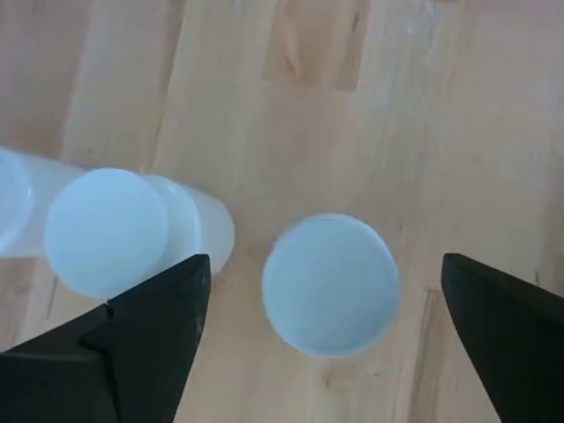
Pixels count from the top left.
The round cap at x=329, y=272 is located 0.01 meters from the end effector's fingertips.
